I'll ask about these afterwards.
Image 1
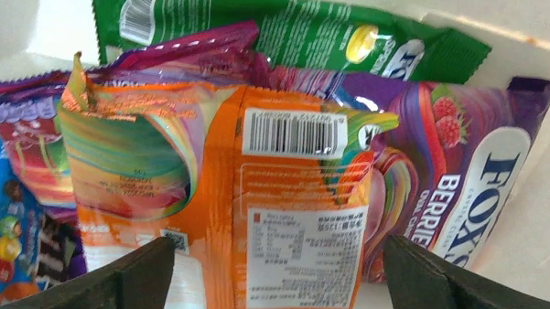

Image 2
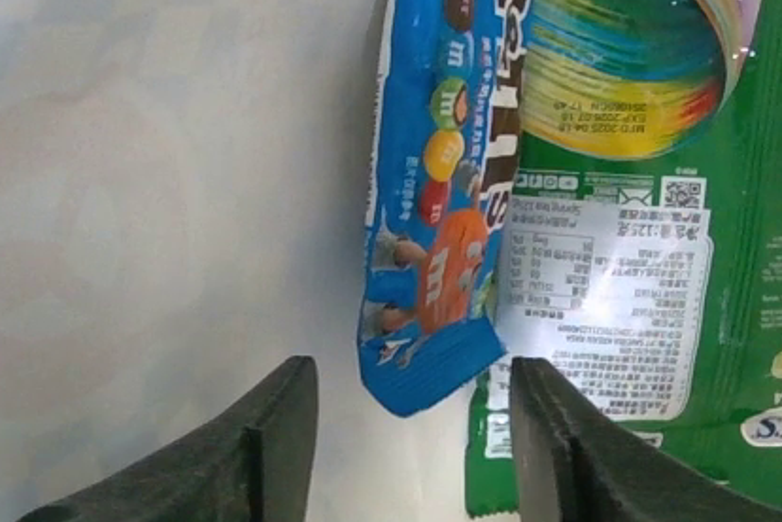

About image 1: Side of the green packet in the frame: left.
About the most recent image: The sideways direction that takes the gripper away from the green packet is left.
